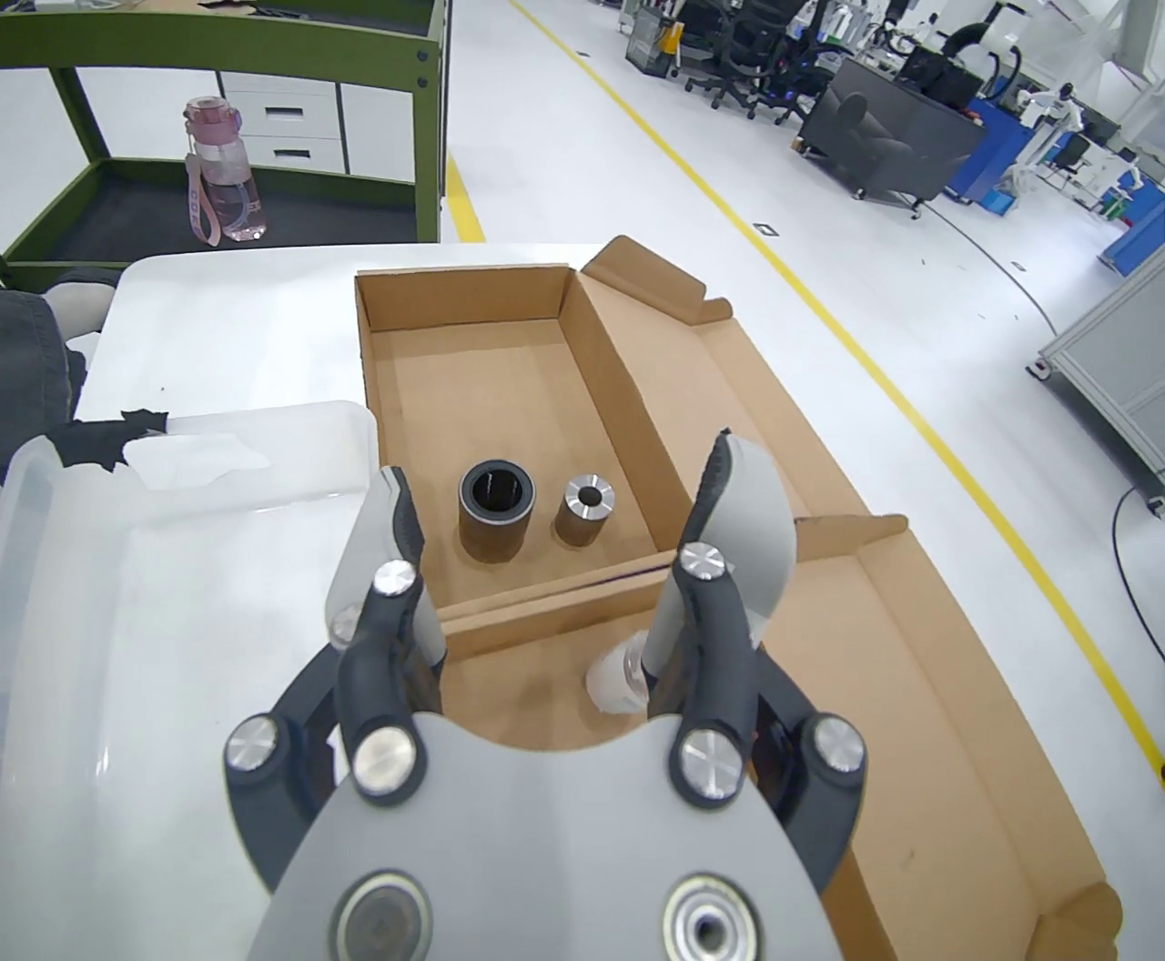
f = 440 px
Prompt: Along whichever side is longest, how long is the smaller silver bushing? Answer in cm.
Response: 6.2 centimetres

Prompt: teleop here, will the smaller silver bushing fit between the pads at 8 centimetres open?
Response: yep

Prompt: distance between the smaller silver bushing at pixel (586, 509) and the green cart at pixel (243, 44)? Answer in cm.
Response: 62.0 centimetres

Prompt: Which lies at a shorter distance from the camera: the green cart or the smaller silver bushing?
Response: the smaller silver bushing

